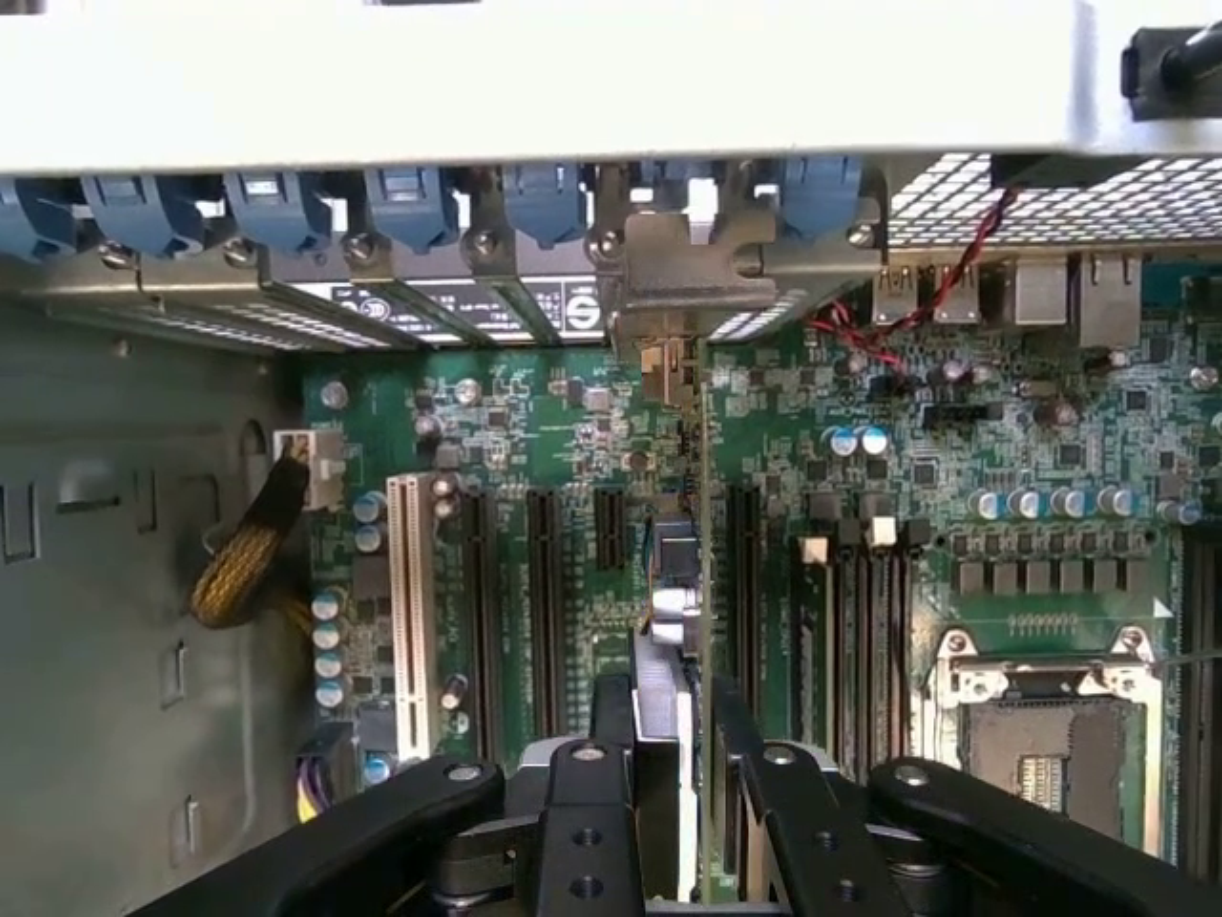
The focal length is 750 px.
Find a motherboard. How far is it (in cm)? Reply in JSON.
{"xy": [951, 520], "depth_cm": 23.4}
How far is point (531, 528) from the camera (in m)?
0.228
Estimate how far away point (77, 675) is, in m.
0.146
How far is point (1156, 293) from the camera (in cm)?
22.3
